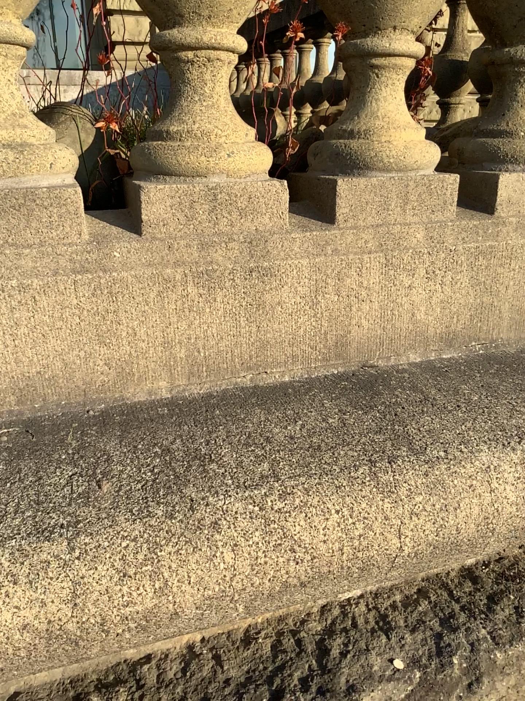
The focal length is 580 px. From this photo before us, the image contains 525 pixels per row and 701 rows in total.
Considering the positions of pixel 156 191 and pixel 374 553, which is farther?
pixel 156 191

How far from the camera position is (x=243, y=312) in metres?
0.75

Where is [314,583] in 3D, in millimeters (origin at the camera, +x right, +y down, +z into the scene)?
(54, 245, 593)

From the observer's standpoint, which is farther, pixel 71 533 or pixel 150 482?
pixel 150 482

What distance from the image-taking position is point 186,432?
0.67 m

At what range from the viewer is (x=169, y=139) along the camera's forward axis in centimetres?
72

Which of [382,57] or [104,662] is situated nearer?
[104,662]

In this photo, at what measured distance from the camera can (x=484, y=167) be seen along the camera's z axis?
880 mm

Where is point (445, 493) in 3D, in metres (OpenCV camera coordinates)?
(0.20, 0.16, 0.63)

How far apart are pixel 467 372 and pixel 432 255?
0.17 metres

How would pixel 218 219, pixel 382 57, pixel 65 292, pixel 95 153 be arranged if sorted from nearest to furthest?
pixel 65 292 → pixel 218 219 → pixel 382 57 → pixel 95 153

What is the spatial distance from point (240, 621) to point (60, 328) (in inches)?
14.9

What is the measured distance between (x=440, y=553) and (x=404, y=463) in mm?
108

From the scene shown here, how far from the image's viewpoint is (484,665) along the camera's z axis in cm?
72

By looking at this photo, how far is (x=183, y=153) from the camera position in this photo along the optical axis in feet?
2.32

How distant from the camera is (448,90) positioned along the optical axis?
225cm

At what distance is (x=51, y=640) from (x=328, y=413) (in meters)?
0.38

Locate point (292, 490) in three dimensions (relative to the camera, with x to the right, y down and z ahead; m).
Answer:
(0.03, 0.15, 0.60)

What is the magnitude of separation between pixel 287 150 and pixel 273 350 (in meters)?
0.36

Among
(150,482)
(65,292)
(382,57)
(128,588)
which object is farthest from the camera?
(382,57)

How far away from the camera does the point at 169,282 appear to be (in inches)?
27.7

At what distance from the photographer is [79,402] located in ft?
2.35

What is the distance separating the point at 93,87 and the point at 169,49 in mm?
202
